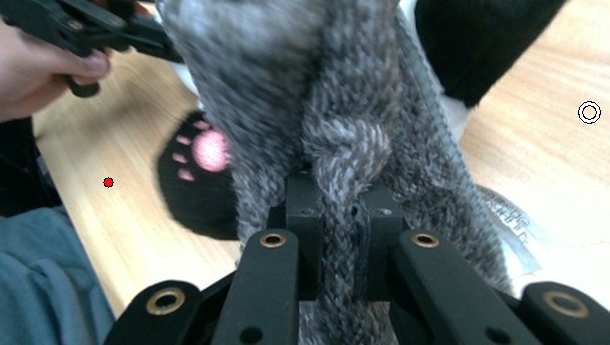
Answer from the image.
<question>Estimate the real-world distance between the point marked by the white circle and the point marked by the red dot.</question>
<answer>37 cm.</answer>
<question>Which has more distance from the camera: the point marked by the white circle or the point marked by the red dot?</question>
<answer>The point marked by the red dot.</answer>
